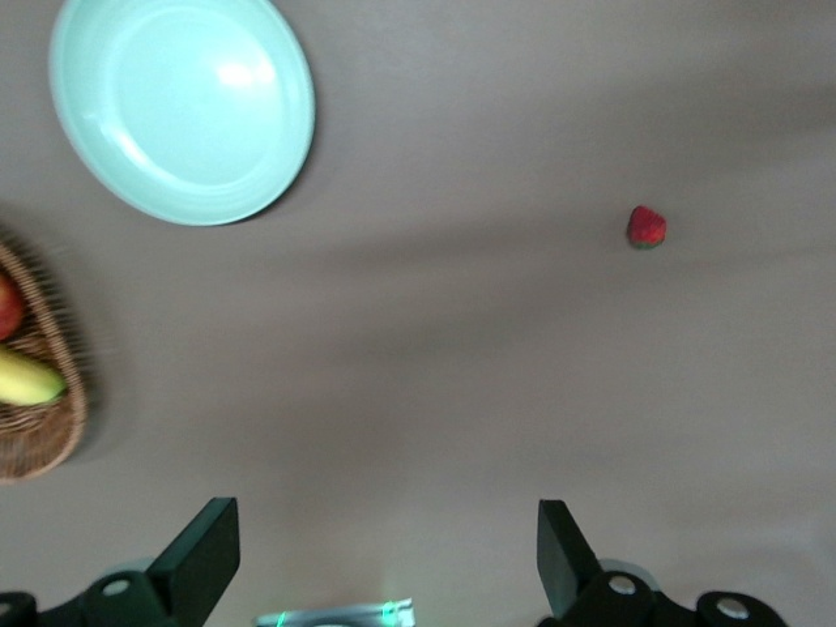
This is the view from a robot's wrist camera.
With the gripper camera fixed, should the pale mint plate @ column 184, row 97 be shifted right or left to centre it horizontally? Right.
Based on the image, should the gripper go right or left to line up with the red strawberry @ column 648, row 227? Right.
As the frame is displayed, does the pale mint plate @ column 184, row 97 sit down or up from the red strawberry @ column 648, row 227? Up.
